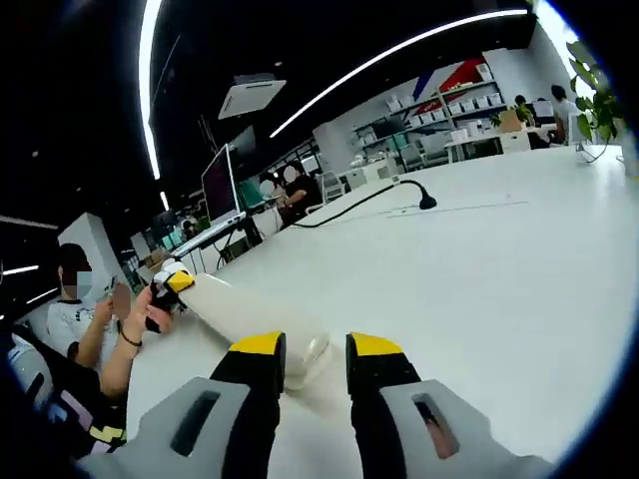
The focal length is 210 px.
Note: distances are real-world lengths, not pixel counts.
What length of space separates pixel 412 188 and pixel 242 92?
2.920 m

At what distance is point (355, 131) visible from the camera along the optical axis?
193.33 inches

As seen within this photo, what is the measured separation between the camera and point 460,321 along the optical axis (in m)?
0.123

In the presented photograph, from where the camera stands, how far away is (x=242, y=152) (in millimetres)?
1767

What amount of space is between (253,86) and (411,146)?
347.3 cm

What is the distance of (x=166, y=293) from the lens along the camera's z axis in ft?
0.904

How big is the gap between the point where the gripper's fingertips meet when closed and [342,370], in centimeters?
4.4

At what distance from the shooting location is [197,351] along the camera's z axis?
0.217 metres

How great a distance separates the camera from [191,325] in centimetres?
29.7

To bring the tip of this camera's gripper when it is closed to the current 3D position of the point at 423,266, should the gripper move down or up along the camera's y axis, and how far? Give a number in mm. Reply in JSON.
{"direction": "up", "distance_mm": 24}

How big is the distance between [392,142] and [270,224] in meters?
2.750

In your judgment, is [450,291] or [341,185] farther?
[341,185]

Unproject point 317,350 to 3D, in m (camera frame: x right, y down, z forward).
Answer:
(0.000, 0.079, 0.134)

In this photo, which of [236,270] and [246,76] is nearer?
[236,270]

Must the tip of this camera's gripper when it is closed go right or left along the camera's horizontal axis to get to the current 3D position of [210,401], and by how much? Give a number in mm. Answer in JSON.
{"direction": "left", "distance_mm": 47}

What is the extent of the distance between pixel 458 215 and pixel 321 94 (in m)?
4.380

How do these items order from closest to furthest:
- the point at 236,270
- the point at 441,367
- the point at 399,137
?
the point at 441,367
the point at 236,270
the point at 399,137

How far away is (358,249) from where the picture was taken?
33.3 centimetres

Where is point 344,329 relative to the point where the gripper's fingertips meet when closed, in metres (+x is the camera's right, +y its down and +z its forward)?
(0.014, 0.027, 0.049)

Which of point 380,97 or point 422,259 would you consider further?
point 380,97

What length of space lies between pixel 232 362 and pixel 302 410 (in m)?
0.079

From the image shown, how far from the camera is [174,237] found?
11.315 ft

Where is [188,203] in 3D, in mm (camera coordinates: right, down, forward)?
(-3530, -978, 4975)

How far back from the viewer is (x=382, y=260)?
267 mm

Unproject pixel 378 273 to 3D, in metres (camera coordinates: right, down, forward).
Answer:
(0.074, 0.042, 0.243)

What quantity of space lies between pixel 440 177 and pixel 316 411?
2.281ft

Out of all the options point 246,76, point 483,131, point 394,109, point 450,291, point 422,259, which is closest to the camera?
point 450,291
